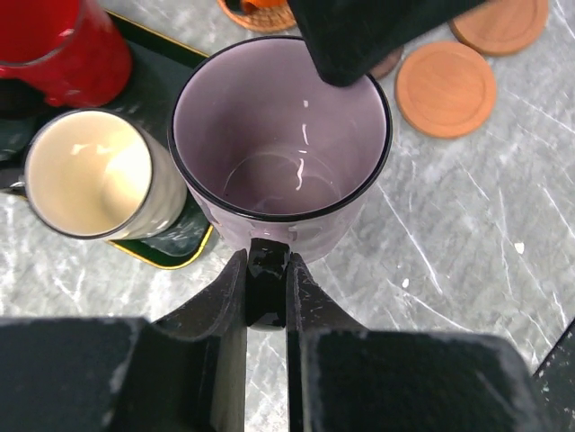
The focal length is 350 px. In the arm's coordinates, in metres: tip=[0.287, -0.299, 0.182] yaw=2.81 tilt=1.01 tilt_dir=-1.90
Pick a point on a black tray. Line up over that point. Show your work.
Black tray: pixel (164, 63)
Spot straight below the gripper: (282, 262)
Error right in the picture ≈ -0.112 m
Error up in the picture ≈ 0.182 m
Picture right, in the arm's axes = (cos(yaw), sin(yaw)) = (cos(2.81), sin(2.81)) = (-0.946, 0.326)
Picture up, in the arm's axes = (-sin(yaw), cos(yaw)) = (-0.326, -0.946)
Move = error right × picture right + error up × picture up = -0.112 × (-0.946, 0.326) + 0.182 × (-0.326, -0.946) = (0.047, -0.209) m
New position = tip + move = (0.287, -0.299) + (0.047, -0.209) = (0.334, -0.508) m
Length of the move = √(0.047² + (-0.209)²) = 0.214 m
Already lined up (within 0.02 m)? 0.214 ≥ 0.02, so no
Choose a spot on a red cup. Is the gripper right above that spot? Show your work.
Red cup: pixel (63, 47)
Spot straight below the gripper: (282, 262)
Error right in the picture ≈ -0.150 m
Error up in the picture ≈ 0.144 m
Picture right, in the arm's axes = (cos(yaw), sin(yaw)) = (cos(2.81), sin(2.81)) = (-0.946, 0.326)
Picture up, in the arm's axes = (-sin(yaw), cos(yaw)) = (-0.326, -0.946)
Move = error right × picture right + error up × picture up = -0.150 × (-0.946, 0.326) + 0.144 × (-0.326, -0.946) = (0.095, -0.185) m
New position = tip + move = (0.287, -0.299) + (0.095, -0.185) = (0.382, -0.484) m
Length of the move = √(0.095² + (-0.185)²) = 0.208 m
Lined up (within 0.02 m)? 0.208 ≥ 0.02, so no
